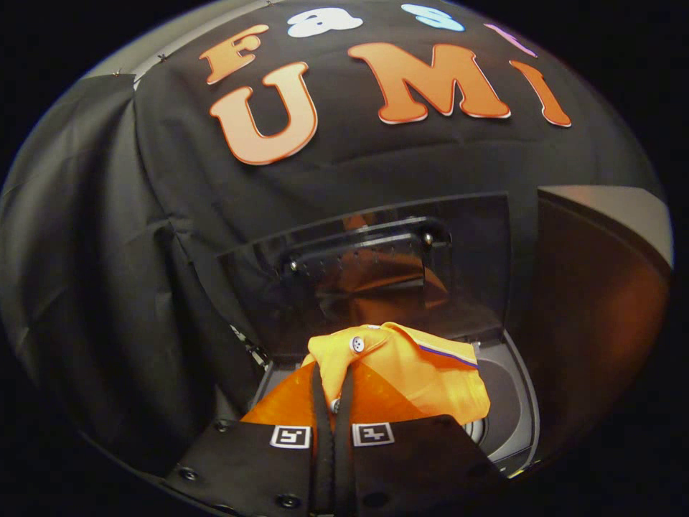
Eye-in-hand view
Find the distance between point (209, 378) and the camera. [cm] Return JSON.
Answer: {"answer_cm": 63.9}
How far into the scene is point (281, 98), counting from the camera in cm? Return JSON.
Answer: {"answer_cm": 45.3}
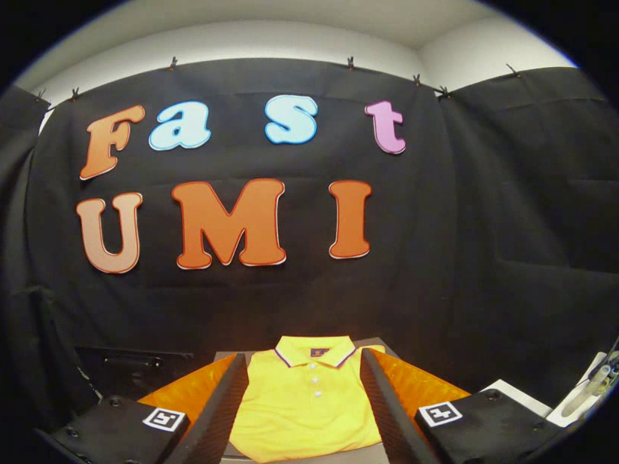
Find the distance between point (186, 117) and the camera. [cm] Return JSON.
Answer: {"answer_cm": 79.4}
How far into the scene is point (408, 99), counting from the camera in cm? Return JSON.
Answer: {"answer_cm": 106.9}
